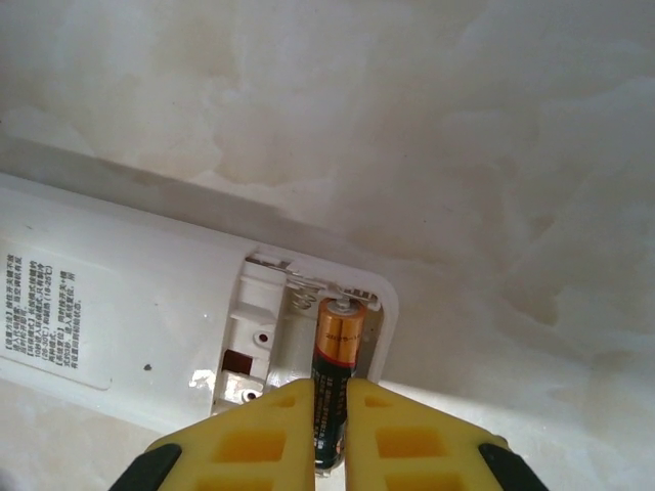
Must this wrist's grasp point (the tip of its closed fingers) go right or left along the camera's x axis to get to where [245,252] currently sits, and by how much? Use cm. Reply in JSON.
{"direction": "left", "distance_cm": 1.9}

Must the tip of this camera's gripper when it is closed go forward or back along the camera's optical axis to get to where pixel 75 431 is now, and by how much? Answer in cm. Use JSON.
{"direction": "forward", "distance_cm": 3.4}

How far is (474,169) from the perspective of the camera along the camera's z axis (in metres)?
0.088

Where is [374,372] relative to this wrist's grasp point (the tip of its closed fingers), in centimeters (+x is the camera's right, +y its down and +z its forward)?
(1.1, -0.5, 0.6)

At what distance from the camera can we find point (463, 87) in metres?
0.085

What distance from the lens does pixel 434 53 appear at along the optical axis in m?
0.085

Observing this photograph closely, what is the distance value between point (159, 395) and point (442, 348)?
0.226 ft

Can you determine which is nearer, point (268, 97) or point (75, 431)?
point (268, 97)

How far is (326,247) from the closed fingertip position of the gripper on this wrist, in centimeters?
3.6

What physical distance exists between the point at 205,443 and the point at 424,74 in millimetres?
83

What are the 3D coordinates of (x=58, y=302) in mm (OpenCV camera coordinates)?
(-65, 13, 96)

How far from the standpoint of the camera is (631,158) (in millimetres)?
81

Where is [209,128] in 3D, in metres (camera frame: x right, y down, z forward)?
(-0.029, -0.030, 0.099)

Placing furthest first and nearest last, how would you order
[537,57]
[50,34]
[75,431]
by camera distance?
[75,431], [50,34], [537,57]

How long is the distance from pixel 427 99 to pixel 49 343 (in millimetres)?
107

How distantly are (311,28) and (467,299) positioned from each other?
0.233ft

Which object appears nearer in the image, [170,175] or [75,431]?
[170,175]

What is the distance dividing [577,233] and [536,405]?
0.137ft

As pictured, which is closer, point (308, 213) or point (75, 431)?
point (308, 213)

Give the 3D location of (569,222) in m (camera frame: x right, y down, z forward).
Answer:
(0.052, -0.006, 0.086)

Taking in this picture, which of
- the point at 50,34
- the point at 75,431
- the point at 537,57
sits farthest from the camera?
the point at 75,431

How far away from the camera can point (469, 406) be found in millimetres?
99

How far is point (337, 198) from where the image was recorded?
9.6 cm

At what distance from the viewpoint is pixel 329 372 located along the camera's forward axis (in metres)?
0.088

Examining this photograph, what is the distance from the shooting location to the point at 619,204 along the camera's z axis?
0.083 m

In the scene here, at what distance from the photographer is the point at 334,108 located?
0.301ft

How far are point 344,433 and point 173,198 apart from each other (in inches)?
2.83
